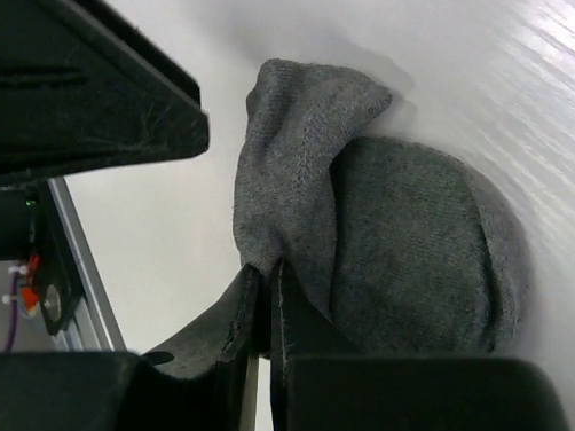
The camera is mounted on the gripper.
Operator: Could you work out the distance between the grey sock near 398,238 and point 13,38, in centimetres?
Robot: 11.4
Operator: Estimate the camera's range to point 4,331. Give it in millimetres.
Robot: 500
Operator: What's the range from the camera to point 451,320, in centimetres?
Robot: 12.8
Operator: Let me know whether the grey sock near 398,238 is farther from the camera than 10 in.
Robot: no
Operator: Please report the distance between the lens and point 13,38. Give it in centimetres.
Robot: 9.9
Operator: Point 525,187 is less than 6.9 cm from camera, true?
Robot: no
